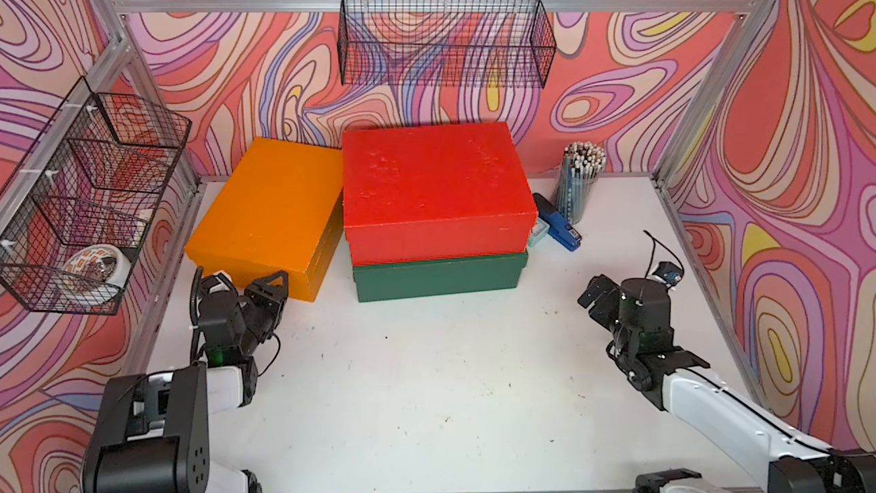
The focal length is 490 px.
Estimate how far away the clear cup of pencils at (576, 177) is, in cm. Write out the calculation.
Endpoints: (561, 213), (591, 141)
Actual span ~ 16.8 cm
Span in pixels = sqrt((591 - 561)**2 + (213 - 141)**2) = 78 px
Depth = focal length * actual span / span in pixels = 490 * 16.8 / 78 = 105.5 cm
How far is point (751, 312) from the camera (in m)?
0.961
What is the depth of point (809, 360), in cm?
82.2
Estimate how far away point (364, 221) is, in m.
0.847
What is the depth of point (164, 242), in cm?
114.5
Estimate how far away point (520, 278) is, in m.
1.005
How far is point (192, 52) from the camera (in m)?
1.006
